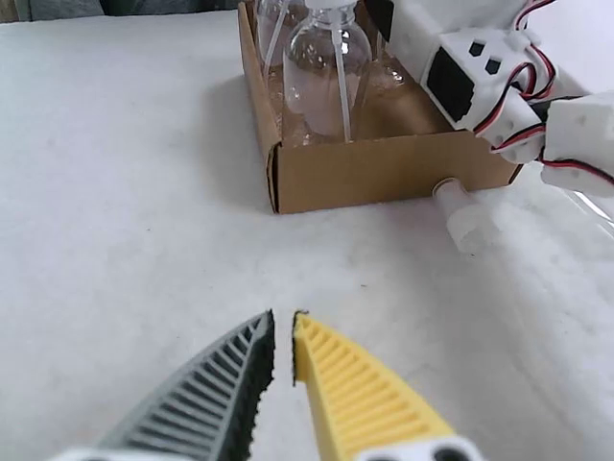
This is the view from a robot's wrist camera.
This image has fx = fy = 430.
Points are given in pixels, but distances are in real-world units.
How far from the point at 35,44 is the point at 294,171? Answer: 29.0 centimetres.
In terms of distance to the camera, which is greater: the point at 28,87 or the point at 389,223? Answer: The point at 28,87.
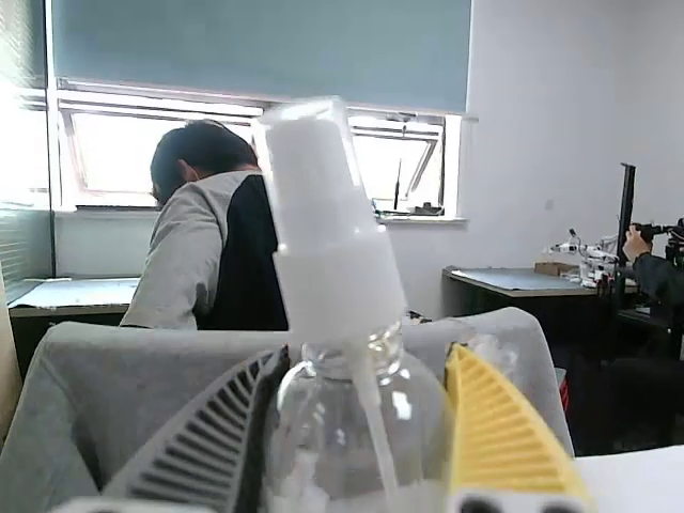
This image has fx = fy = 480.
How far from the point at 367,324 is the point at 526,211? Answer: 276.1 centimetres.
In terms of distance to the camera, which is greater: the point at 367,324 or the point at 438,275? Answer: The point at 438,275.
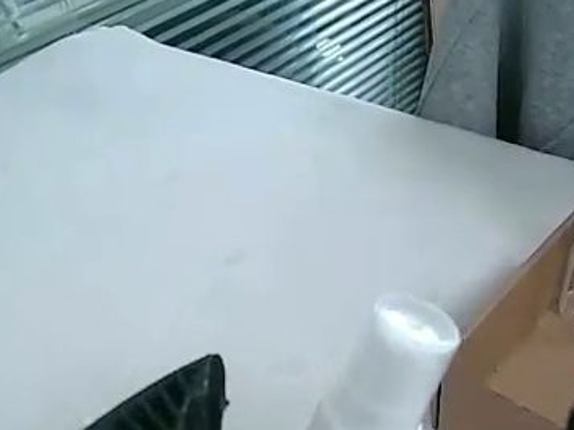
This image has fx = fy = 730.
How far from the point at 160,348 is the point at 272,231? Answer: 13.0 centimetres.
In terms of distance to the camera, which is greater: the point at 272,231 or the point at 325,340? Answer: The point at 272,231.
